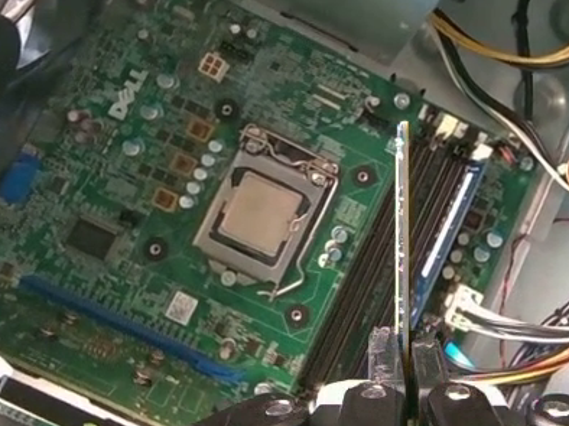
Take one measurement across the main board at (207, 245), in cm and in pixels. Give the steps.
Real size ≈ 18.2 cm
Edges: (123, 414), (310, 39)
Apparent size = √((310 − 123)² + (414 − 39)²) = 419 px
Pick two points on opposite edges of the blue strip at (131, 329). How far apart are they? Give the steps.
Real size ≈ 11.0 cm
Edges: (22, 277), (239, 380)
Apparent size = √((239 − 22)² + (380 − 277)²) = 240 px
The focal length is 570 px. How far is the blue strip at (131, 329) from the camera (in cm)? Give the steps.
Distance from the camera = focal length × real size / apparent size = 570 × 11.0 / 240 = 26.1 cm
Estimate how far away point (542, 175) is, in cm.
30.9
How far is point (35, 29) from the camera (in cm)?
20.9
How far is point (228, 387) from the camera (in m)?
0.270
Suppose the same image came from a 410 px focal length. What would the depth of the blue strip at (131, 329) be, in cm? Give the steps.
Distance from the camera = focal length × real size / apparent size = 410 × 11.0 / 240 = 18.8 cm
